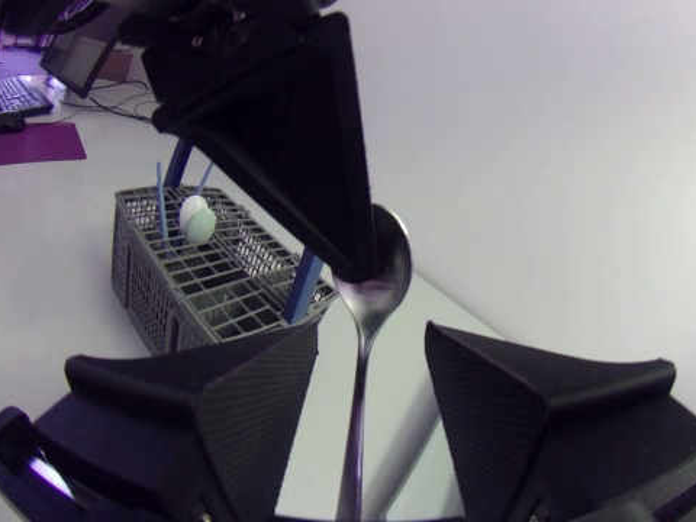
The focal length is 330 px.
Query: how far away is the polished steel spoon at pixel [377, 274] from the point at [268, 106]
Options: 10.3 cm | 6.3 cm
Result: 6.3 cm
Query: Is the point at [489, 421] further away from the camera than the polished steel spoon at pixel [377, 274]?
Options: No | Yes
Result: No
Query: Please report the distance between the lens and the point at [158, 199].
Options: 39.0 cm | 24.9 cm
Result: 24.9 cm
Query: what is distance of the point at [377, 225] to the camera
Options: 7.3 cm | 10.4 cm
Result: 10.4 cm
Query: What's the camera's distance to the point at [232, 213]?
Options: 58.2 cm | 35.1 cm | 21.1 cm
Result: 35.1 cm
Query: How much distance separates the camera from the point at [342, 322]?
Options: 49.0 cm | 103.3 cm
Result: 49.0 cm
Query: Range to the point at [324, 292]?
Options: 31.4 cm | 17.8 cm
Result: 31.4 cm
